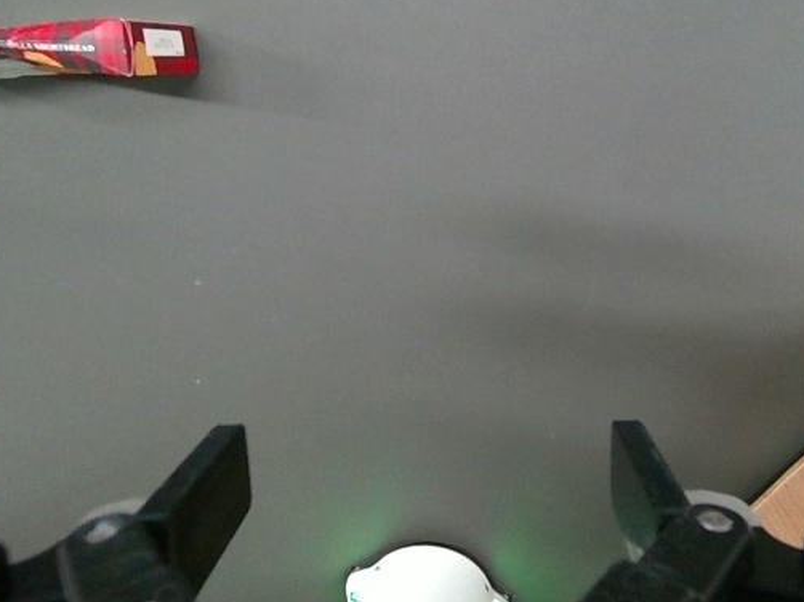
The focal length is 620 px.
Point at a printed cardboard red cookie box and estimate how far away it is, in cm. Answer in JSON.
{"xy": [101, 45], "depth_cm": 44.5}
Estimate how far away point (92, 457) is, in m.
0.683
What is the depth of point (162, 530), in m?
0.111
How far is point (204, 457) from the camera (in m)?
0.129
